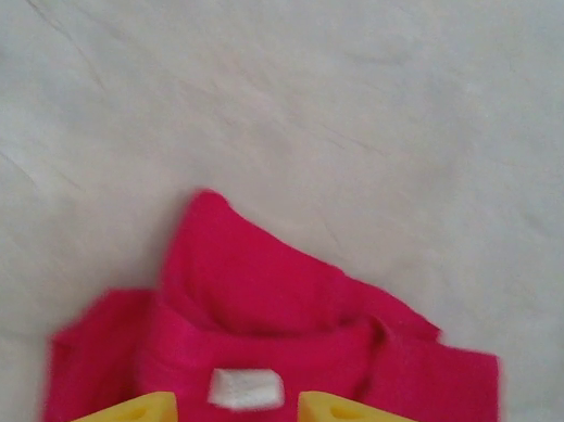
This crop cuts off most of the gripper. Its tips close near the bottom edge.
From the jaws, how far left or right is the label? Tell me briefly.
Should be 0.5 centimeters right.
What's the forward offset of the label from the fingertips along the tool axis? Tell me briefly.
That'd be 6.8 centimeters.
